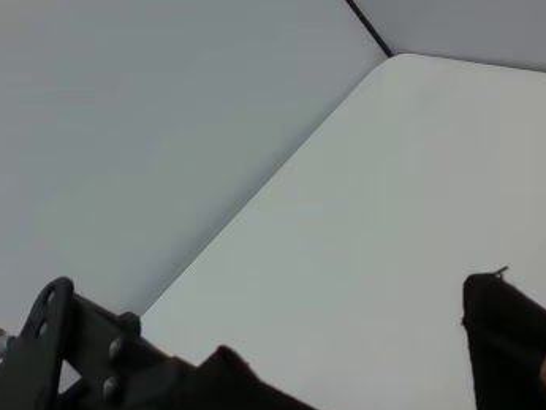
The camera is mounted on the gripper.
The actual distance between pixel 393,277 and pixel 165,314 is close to 0.207 m.
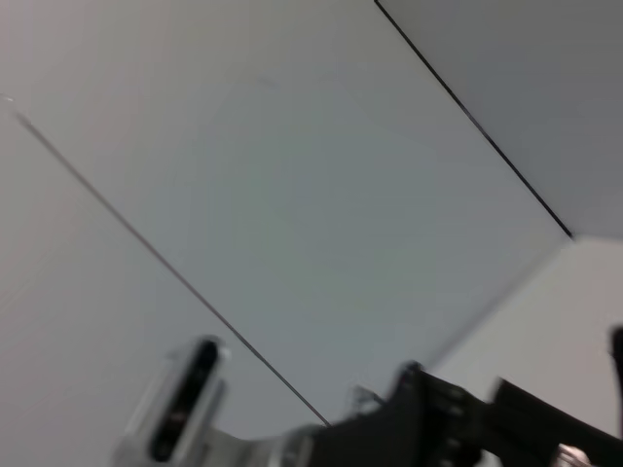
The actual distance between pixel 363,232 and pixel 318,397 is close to 0.219 m.
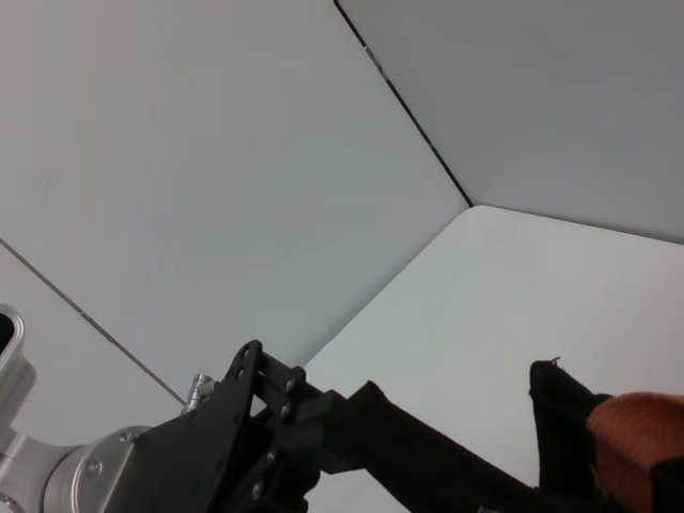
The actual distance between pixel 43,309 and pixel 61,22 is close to 0.267 m.
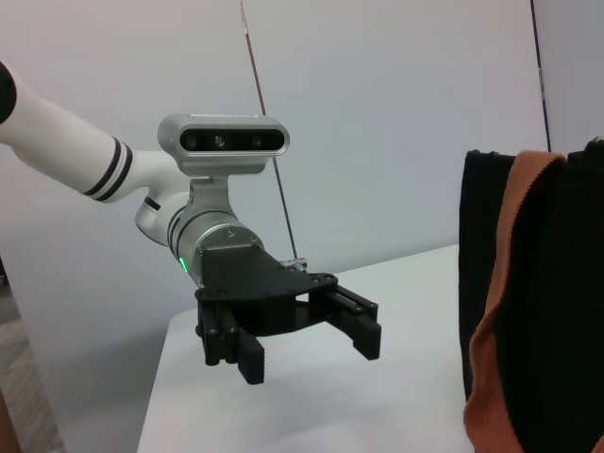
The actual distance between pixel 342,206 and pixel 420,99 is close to 0.188 m.
